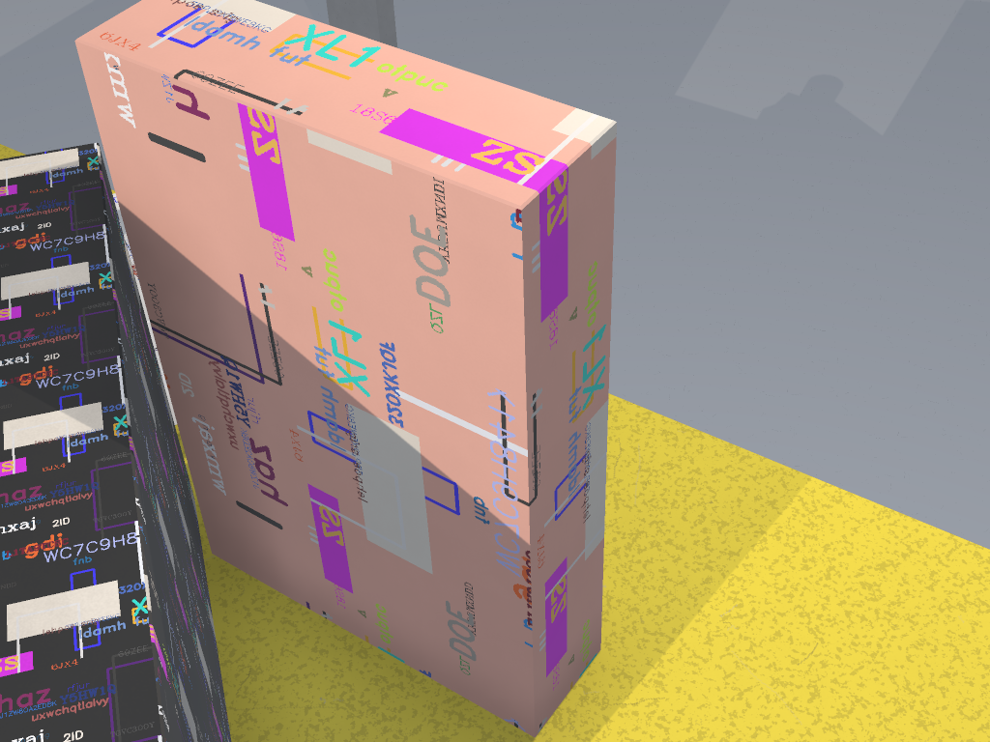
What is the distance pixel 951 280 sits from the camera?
208.6cm

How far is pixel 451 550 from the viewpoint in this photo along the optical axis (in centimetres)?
55.9

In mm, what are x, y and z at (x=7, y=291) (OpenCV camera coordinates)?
(-175, -29, 504)

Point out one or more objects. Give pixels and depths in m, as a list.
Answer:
- box (377,329): 0.498 m

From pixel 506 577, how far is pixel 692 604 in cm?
15.0

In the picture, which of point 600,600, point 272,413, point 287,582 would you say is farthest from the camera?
point 287,582

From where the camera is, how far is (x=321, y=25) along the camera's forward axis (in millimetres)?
501

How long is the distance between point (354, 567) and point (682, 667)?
0.512 ft

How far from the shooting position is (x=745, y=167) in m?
2.313

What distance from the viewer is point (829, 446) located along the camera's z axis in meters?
1.848

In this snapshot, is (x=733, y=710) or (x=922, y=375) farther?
(x=922, y=375)

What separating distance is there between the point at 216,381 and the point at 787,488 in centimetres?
29.9

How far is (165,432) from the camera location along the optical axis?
0.611 meters

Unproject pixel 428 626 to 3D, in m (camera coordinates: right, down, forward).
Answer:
(-0.029, 0.111, 0.609)

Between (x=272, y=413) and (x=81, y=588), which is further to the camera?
(x=272, y=413)

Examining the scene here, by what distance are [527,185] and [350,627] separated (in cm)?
29.8

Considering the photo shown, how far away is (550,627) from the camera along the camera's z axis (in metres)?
0.577

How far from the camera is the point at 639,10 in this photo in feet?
8.871
